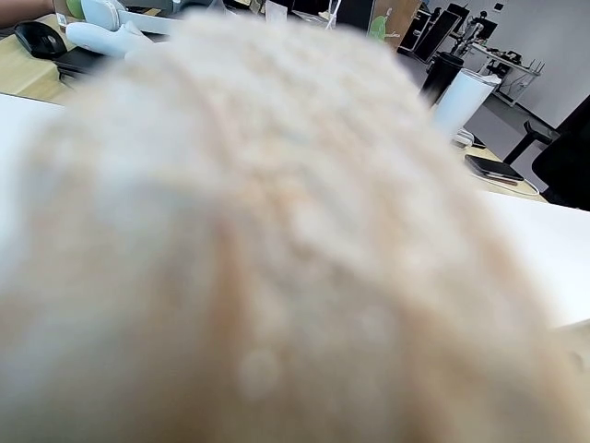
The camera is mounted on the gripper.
Operator: Now find how far the spot at x=80, y=168 is from the spot at x=475, y=371. I need it in inches. A rough figure will do.
Robot: 5 in
Operator: What's the straight distance from the spot at x=379, y=329 over to the spot at x=64, y=200 in inches? A rough figure will do.
Robot: 4 in
Operator: Find the distance between the spot at x=64, y=200 and the camera. I need it in inches. A rough figure will do.
Robot: 3 in
Operator: What is the depth value of the spot at x=24, y=219 in inches? A rough figure will do.
Robot: 3 in
Operator: How far from the spot at x=134, y=173 is the spot at x=204, y=357 in inches? A rough figure will do.
Robot: 2 in
Operator: Depth to the spot at x=80, y=168, please. I need it in inches. A rough figure will do.
Robot: 3 in
Operator: What is the depth value of the spot at x=134, y=173 in inches? A rough figure will do.
Robot: 3 in
